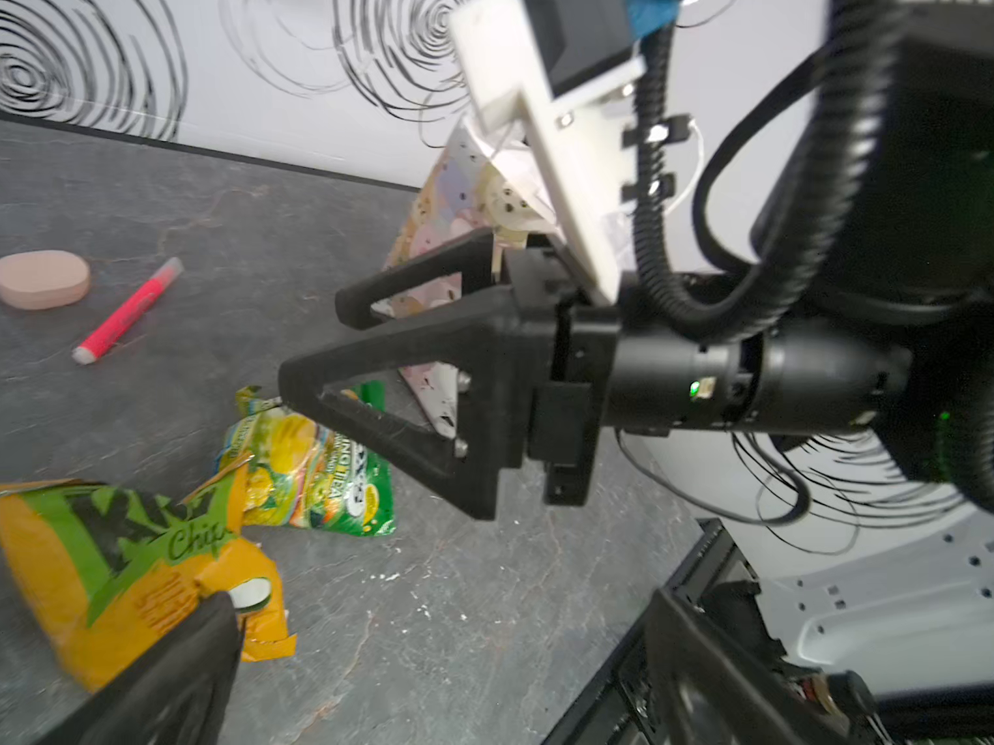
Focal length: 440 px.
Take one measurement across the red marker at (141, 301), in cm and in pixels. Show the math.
Real size ~ 13.2 cm
Endpoints: (77, 362), (182, 263)
Size in pixels = sqrt((182 - 77)**2 + (362 - 263)**2) = 144 px
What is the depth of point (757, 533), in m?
0.70
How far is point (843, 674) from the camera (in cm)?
51.3
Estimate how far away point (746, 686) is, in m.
0.07
